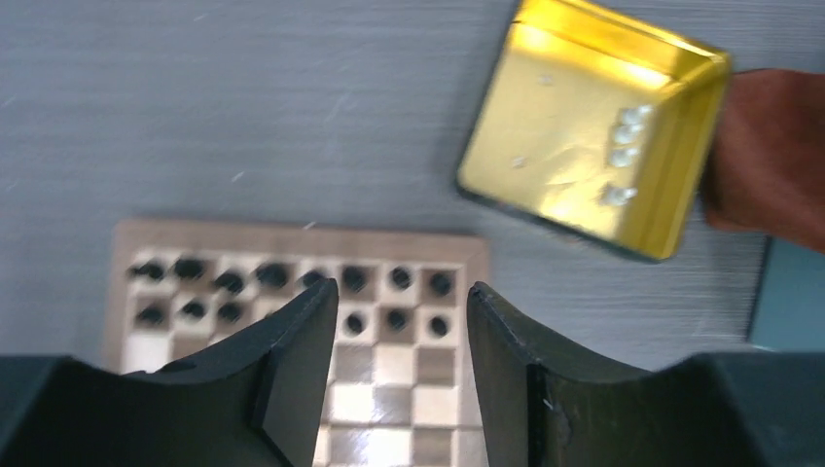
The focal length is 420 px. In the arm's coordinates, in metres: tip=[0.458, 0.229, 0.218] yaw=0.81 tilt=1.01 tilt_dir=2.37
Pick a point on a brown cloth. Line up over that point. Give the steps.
Brown cloth: pixel (763, 189)
Going straight down, the gripper lands at: (398, 293)
Offset right in the picture ~ 0.268 m
Offset up in the picture ~ 0.075 m
Picture right, in the arm's axes = (cos(yaw), sin(yaw)) = (cos(0.81), sin(0.81)) = (0.689, 0.724)
Picture up, in the arm's axes = (-sin(yaw), cos(yaw)) = (-0.724, 0.689)
Move = offset right * picture right + offset up * picture up = 0.268 * (0.689, 0.724) + 0.075 * (-0.724, 0.689) = (0.130, 0.246) m
New position = tip + move = (0.458, 0.229) + (0.130, 0.246) = (0.588, 0.475) m
Length of the move = sqrt(0.130**2 + 0.246**2) = 0.278 m
Lined up before moving (within 0.02 m)? 0.278 >= 0.02, so no
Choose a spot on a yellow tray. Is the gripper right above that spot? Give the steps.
Yellow tray: pixel (586, 155)
Going straight down, the gripper lands at: (398, 293)
Offset right in the picture ~ 0.158 m
Offset up in the picture ~ 0.116 m
Picture right, in the arm's axes = (cos(yaw), sin(yaw)) = (cos(0.81), sin(0.81)) = (0.689, 0.724)
Picture up, in the arm's axes = (-sin(yaw), cos(yaw)) = (-0.724, 0.689)
Move = offset right * picture right + offset up * picture up = 0.158 * (0.689, 0.724) + 0.116 * (-0.724, 0.689) = (0.025, 0.194) m
New position = tip + move = (0.458, 0.229) + (0.025, 0.194) = (0.483, 0.423) m
Length of the move = sqrt(0.025**2 + 0.194**2) = 0.196 m
Lined up (within 0.02 m)? 0.196 >= 0.02, so no
